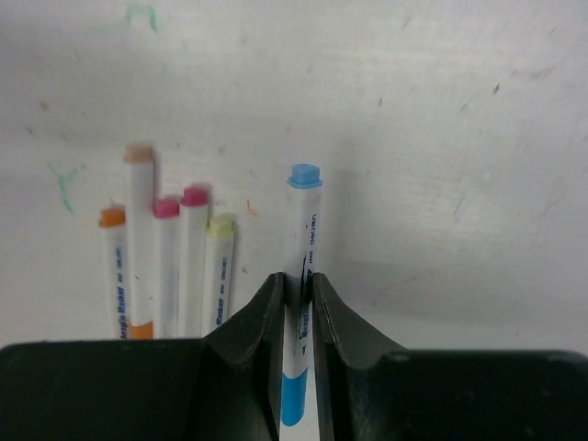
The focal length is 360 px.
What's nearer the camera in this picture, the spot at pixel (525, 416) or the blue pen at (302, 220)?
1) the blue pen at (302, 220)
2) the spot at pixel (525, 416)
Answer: 2
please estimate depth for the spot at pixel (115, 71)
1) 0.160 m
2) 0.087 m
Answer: 1
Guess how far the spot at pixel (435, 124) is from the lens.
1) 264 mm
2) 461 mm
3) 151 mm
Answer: 3
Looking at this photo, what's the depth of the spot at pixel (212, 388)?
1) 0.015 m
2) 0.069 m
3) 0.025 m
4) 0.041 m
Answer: 4
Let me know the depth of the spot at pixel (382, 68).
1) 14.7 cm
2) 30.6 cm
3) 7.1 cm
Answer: 1
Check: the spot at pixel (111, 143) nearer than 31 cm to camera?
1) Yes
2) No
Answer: 1
